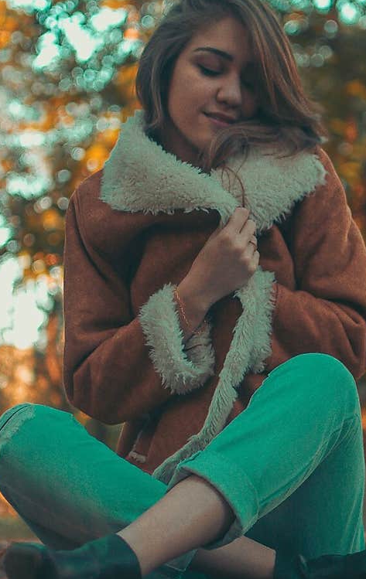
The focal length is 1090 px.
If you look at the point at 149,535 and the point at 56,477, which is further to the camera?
the point at 56,477

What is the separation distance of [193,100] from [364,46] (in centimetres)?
823

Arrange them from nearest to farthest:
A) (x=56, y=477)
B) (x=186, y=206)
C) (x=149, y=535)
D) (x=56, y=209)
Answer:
1. (x=149, y=535)
2. (x=56, y=477)
3. (x=186, y=206)
4. (x=56, y=209)

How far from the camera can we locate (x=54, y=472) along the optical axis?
265cm

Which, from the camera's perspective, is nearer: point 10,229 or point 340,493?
point 340,493

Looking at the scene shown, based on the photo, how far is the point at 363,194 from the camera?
10.6m

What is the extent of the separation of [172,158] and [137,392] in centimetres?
71

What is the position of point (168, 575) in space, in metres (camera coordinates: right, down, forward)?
(-0.04, 0.72, 2.74)

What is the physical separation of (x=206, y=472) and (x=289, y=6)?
9.93m

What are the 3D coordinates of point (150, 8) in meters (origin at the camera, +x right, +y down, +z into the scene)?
(-0.36, -3.11, 12.06)

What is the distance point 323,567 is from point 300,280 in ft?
2.90

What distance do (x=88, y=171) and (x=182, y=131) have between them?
8.27m

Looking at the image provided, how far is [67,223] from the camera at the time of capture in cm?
336

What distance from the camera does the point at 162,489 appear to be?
269cm

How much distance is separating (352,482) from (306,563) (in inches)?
10.1

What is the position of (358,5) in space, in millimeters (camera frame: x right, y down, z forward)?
(1923, -3109, 11922)

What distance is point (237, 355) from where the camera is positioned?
9.60ft

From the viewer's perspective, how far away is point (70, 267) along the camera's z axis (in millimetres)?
3259

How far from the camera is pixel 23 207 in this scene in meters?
11.1

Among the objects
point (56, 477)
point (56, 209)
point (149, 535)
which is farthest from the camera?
point (56, 209)

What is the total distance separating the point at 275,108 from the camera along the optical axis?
11.0ft

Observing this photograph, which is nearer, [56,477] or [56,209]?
[56,477]

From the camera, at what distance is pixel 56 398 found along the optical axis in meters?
25.6
